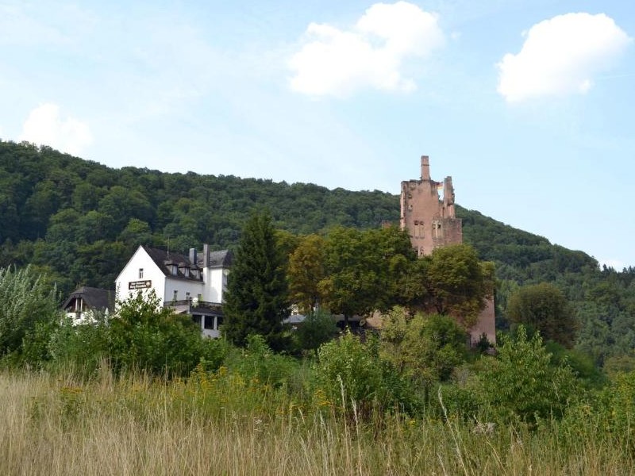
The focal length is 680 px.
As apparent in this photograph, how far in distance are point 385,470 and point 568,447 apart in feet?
8.07

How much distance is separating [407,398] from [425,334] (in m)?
28.7

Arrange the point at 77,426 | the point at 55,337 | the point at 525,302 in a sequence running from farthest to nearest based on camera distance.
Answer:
1. the point at 525,302
2. the point at 55,337
3. the point at 77,426

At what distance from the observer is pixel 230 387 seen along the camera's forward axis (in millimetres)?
10617

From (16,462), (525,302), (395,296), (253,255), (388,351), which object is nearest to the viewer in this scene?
(16,462)

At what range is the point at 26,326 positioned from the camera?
1900 centimetres

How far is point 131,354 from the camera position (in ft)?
45.3

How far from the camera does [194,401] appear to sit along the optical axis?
28.7 feet

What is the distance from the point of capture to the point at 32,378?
12055mm

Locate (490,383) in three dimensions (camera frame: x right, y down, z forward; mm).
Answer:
(4073, 3420, 16000)

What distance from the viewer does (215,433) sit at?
293 inches

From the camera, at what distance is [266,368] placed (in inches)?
590

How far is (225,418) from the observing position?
26.2 ft

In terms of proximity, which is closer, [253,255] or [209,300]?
[253,255]

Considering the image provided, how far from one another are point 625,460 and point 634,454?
0.66 meters

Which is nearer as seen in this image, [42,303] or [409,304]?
[42,303]

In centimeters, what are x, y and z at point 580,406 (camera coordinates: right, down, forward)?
(390, 250, 1009)

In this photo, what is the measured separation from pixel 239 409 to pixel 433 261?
1989 inches

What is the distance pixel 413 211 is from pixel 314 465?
6863 cm

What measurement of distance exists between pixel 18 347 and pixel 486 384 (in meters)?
12.2

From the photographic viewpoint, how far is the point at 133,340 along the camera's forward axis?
14328mm

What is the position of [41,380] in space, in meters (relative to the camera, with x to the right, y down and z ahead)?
(-4.67, 2.41, 11.53)

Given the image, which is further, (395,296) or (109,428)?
(395,296)
